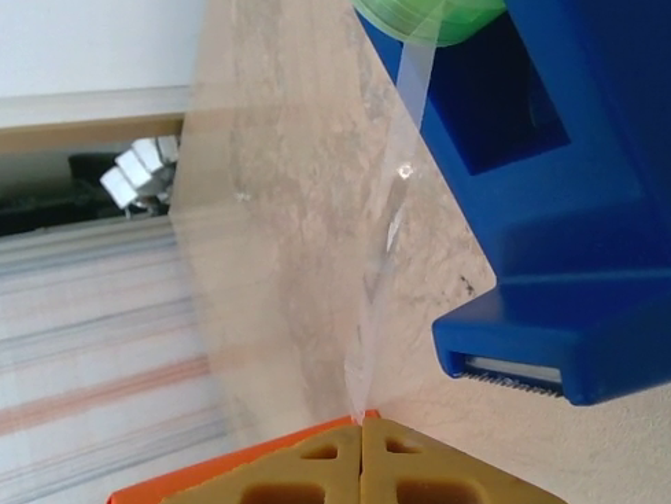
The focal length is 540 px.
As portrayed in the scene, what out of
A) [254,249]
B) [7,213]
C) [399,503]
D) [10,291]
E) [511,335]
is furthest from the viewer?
[7,213]

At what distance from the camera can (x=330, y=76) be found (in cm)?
29.1

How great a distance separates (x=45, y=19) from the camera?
0.543 m

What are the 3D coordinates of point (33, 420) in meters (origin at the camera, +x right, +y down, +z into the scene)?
(-0.453, 0.254, 0.829)

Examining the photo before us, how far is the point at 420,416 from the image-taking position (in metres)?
0.276

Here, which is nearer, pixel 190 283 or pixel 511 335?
pixel 511 335

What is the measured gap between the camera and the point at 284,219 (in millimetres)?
407

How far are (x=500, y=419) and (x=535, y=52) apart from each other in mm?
165

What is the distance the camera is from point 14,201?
3.708 m

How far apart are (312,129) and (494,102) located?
0.220m

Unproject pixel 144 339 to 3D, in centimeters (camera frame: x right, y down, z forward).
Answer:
(-31.7, 14.6, 91.4)

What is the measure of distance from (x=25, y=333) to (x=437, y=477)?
93.4 cm

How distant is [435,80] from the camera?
0.116m

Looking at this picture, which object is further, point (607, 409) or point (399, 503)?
point (607, 409)

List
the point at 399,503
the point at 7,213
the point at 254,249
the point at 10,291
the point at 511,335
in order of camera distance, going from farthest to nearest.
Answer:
the point at 7,213 → the point at 10,291 → the point at 254,249 → the point at 511,335 → the point at 399,503

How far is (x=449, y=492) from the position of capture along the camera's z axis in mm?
72

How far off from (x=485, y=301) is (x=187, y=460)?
869 millimetres

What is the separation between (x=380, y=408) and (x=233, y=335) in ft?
1.232

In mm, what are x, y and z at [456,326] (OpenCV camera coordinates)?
(25, 16, 112)

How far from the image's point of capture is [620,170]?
87 millimetres

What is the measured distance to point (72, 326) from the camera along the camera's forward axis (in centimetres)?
88.4

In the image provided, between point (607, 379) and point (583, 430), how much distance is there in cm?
10.8

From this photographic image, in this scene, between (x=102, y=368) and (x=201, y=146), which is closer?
(x=201, y=146)
